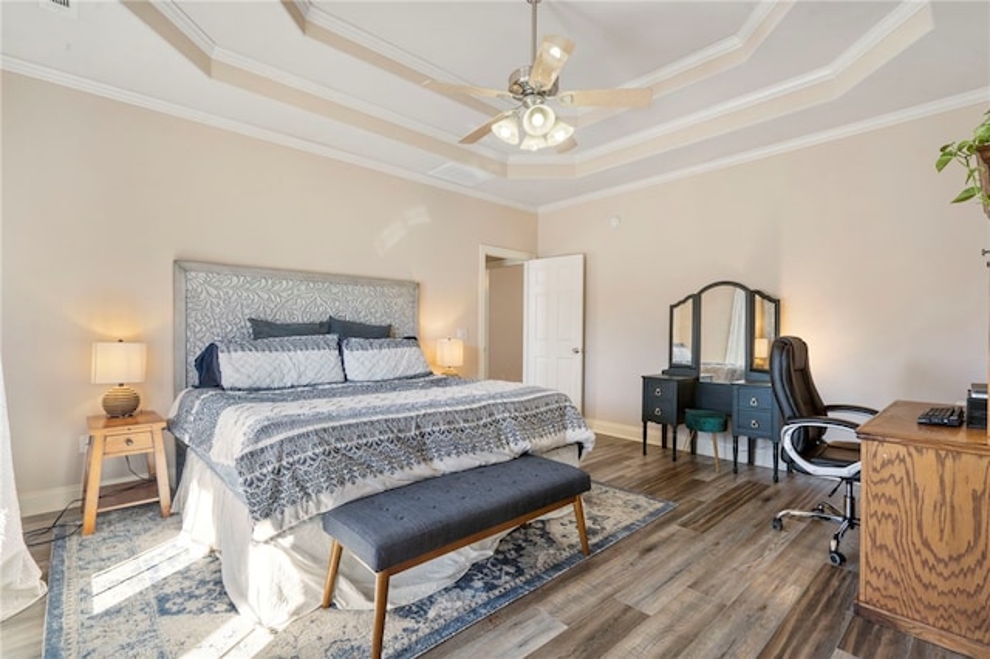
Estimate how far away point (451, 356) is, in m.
4.53
